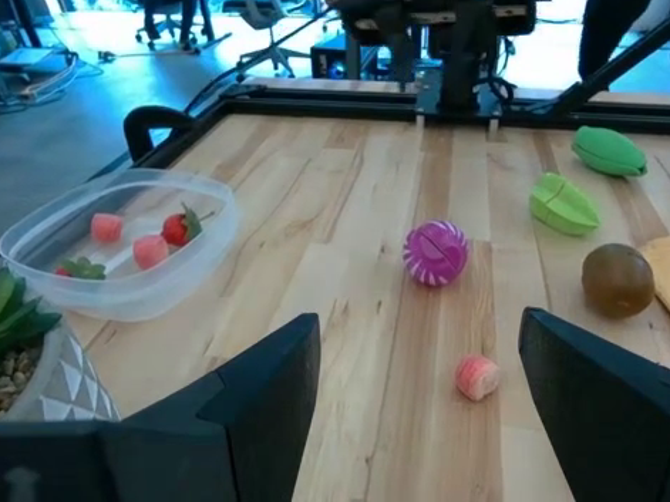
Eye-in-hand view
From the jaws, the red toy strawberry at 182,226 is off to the left as seen in the photo.
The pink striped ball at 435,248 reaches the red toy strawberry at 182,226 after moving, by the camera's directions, 23 centimeters to the left, 2 centimeters up and 5 centimeters forward.
